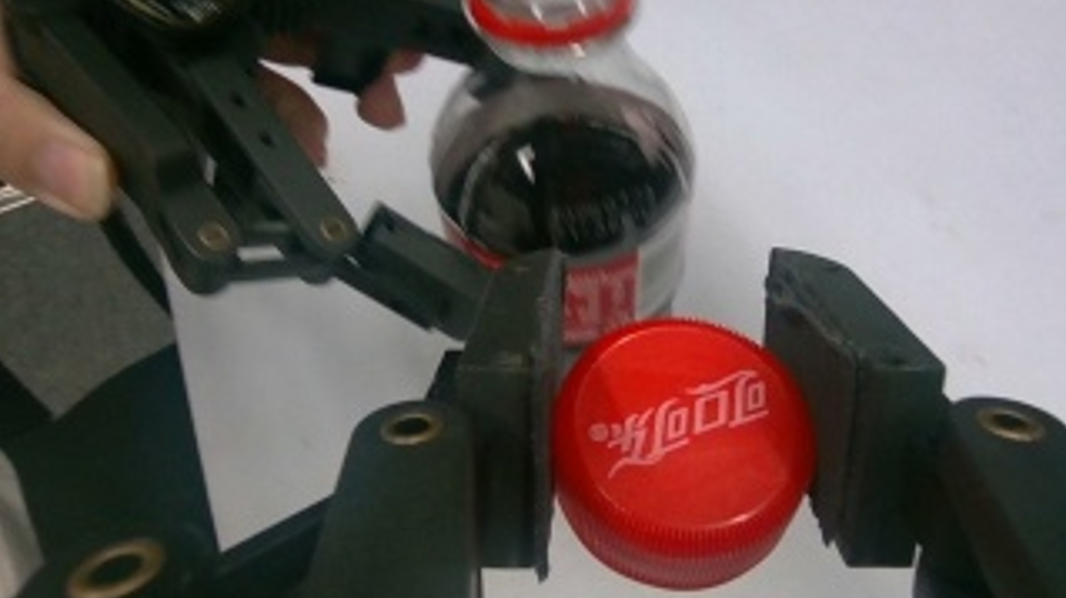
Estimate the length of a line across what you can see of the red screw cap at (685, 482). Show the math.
Actual size ≈ 3.1 cm
Endpoints: (685, 319), (685, 589)
Size in pixels = 589 - 319 = 270 px
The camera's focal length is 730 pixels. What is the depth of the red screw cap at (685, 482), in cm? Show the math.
Depth = focal length × actual size / size in pixels = 730 × 3.1 / 270 = 8.4 cm
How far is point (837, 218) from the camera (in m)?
0.32
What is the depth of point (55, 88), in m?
0.14
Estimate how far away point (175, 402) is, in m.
0.39
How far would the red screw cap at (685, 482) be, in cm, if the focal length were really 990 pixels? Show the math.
Depth = focal length × actual size / size in pixels = 990 × 3.1 / 270 = 11.4 cm
